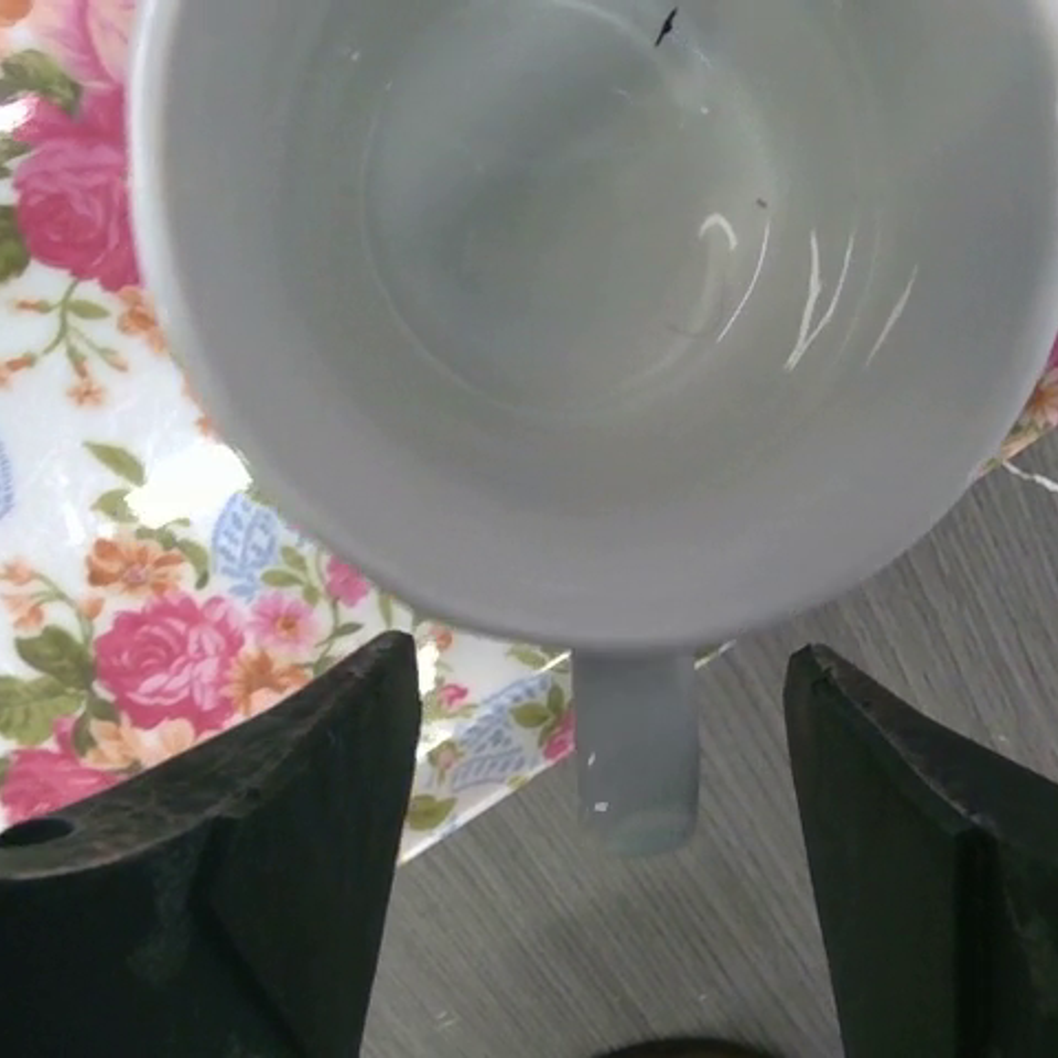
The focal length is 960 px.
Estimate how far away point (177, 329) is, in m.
0.08
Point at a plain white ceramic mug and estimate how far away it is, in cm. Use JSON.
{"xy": [607, 263], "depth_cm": 17.5}
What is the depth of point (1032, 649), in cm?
21.3
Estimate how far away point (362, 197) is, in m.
0.17
